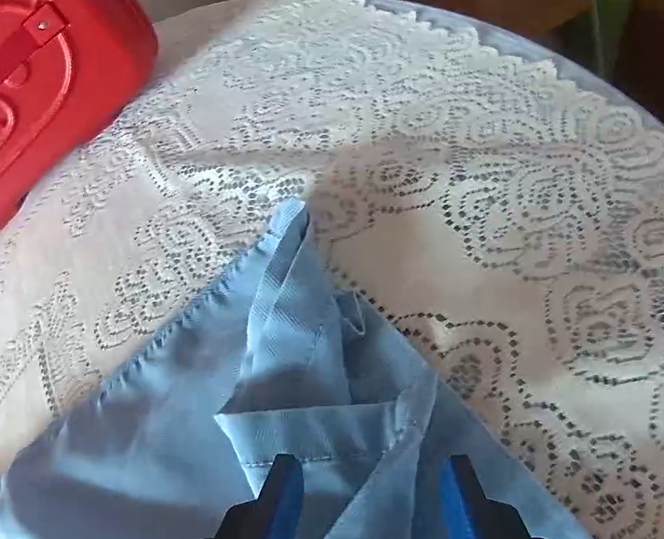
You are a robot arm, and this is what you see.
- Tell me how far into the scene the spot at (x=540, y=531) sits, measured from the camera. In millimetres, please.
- Estimated at 107 mm.
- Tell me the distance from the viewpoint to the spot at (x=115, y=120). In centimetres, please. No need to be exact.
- Close to 35 cm.
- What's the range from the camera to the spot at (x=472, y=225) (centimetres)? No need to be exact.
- 18 cm from the camera.
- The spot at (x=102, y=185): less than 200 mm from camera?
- No
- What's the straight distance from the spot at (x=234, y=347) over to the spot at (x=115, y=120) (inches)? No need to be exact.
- It's about 11 in.
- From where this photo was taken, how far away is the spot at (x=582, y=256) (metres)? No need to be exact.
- I'd say 0.16 m.
